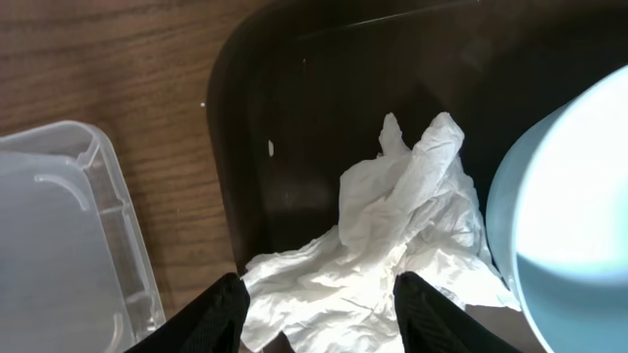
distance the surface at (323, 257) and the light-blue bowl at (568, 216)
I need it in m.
about 0.112 meters
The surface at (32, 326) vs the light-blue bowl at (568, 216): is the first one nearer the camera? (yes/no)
no
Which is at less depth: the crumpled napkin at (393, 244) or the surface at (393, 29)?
the crumpled napkin at (393, 244)
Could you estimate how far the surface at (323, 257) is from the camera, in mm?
about 135 millimeters
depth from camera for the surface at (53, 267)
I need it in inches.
about 6.6 inches
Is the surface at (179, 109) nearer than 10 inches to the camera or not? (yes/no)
yes
